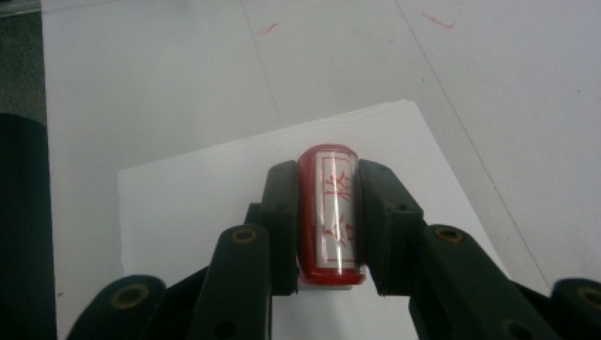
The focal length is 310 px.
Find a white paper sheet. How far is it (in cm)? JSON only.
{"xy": [186, 194], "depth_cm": 13.8}
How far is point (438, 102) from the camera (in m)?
0.165
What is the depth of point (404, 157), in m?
0.151
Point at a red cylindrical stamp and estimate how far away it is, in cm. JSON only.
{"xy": [328, 235], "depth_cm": 8.6}
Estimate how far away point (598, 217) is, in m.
0.148
